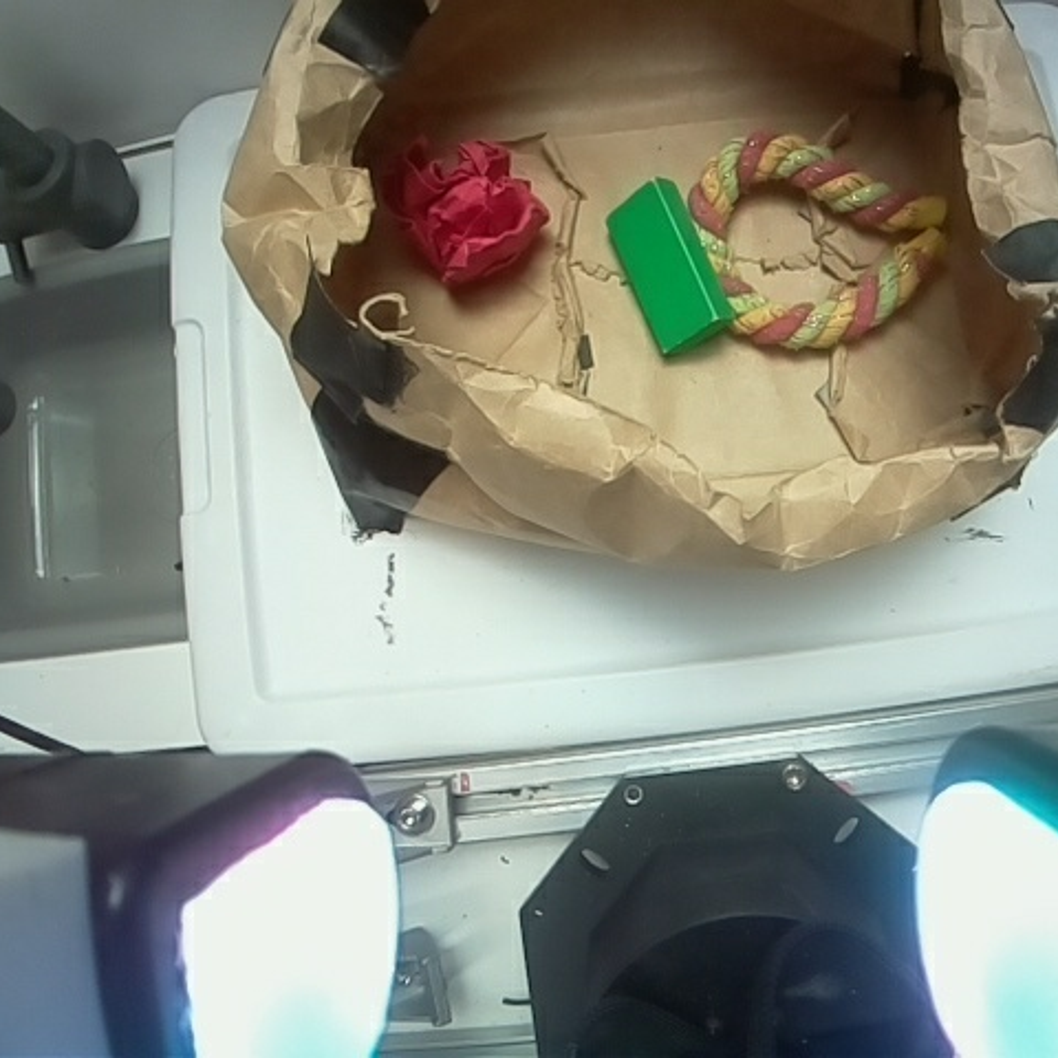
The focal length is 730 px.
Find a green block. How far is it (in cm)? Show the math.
Pixel: (664, 265)
Endpoints: (634, 192), (700, 343)
Span in pixels = √((700 − 634)² + (343 − 192)²) = 165 px
Physical span ≈ 6.3 cm
Distance = focal length × physical span / span in pixels = 730 × 6.3 / 165 = 27.9 cm
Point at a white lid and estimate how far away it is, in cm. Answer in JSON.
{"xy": [693, 642], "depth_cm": 27.5}
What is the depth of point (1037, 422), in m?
0.186
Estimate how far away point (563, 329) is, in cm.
28.8
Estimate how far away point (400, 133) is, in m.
0.290
